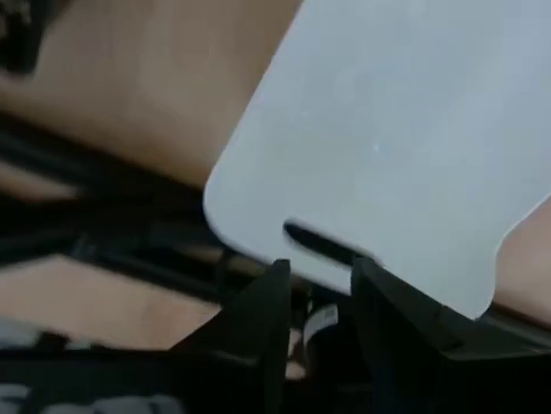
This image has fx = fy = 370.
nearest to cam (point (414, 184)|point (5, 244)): point (414, 184)
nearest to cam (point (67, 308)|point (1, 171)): point (1, 171)
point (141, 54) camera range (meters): 0.18
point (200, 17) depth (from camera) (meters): 0.17
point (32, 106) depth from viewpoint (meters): 0.19
